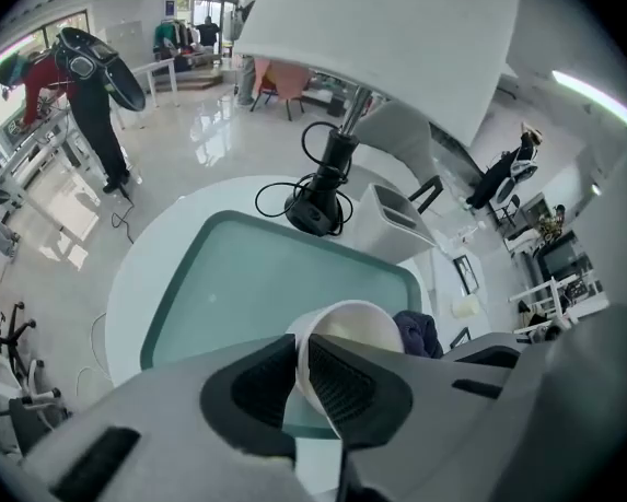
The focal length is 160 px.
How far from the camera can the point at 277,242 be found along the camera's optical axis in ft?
0.75

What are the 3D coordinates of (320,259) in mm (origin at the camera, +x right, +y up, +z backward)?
(9, -12, -235)

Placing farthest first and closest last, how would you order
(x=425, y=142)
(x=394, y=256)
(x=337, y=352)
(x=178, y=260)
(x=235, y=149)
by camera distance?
(x=235, y=149), (x=425, y=142), (x=394, y=256), (x=178, y=260), (x=337, y=352)

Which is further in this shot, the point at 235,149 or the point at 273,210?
the point at 235,149

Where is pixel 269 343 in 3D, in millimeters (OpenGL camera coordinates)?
(-26, -56, -89)

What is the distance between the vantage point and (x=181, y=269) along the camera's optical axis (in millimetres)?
165

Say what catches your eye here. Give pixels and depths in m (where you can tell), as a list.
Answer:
- white lamp (387, 42)
- round white table (152, 270): 0.157 m
- green tray (234, 287): 0.184 m
- mug (360, 316): 0.130 m

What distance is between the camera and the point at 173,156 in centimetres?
107.3

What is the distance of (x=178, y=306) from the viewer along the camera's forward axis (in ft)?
0.50

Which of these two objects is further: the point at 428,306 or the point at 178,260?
the point at 428,306

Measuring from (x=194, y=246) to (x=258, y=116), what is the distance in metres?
2.30

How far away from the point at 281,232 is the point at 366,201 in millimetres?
140

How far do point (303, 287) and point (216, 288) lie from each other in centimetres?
10.9

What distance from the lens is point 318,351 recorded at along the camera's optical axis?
9.4 cm

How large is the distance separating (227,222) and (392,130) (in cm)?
89.4

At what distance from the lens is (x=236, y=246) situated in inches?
8.22

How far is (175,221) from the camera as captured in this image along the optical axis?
197mm

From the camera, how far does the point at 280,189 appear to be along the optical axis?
0.28m
